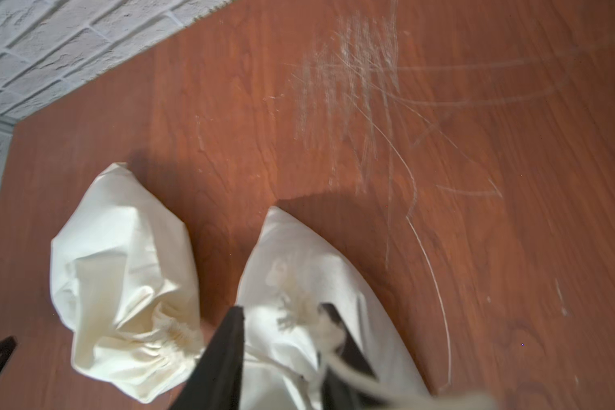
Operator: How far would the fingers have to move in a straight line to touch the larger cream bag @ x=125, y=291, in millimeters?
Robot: 212 mm.
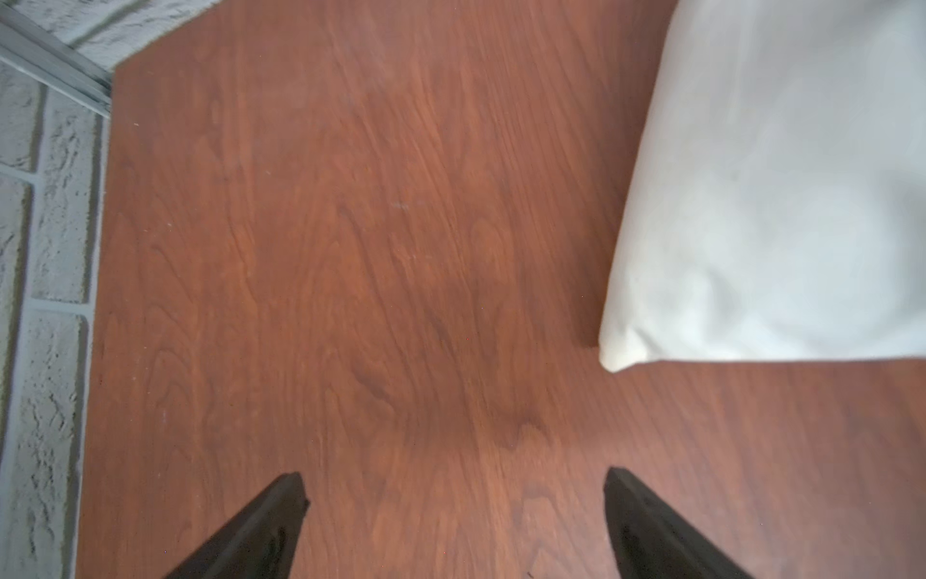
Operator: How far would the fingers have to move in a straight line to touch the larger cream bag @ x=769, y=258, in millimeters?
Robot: 141 mm.
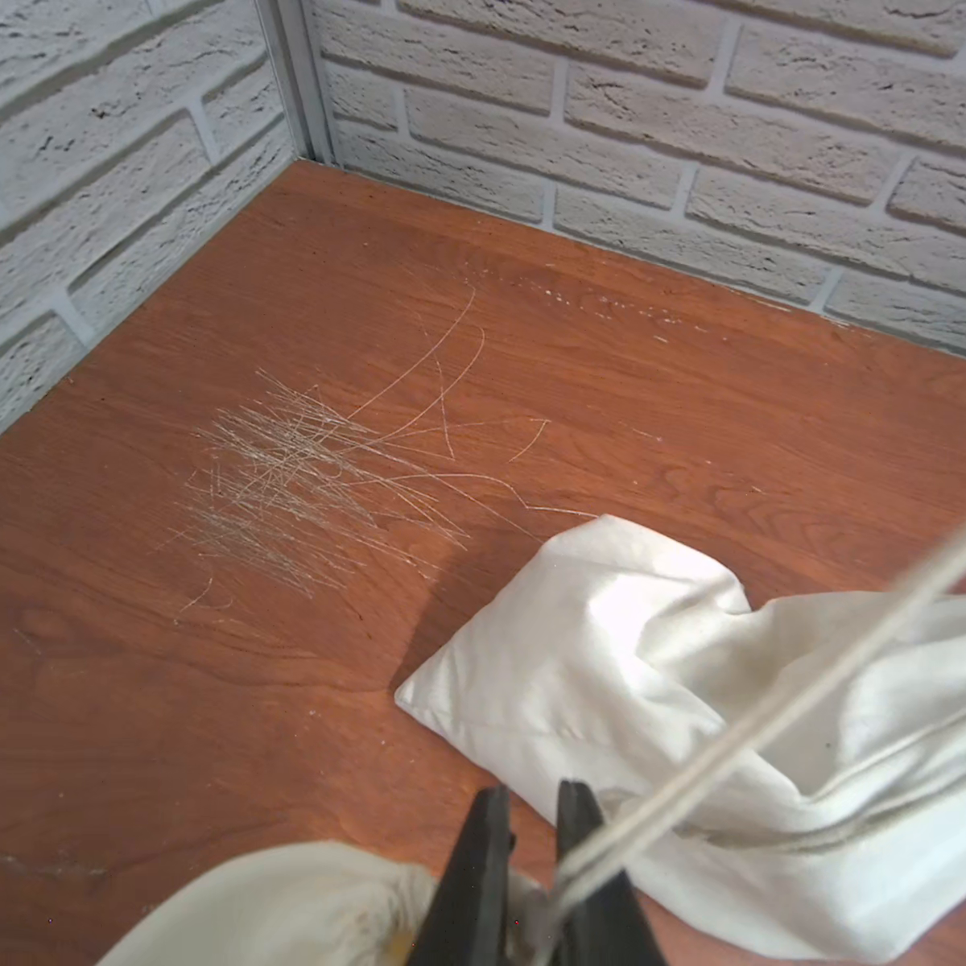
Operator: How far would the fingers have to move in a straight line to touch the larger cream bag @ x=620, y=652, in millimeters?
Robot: 116 mm.
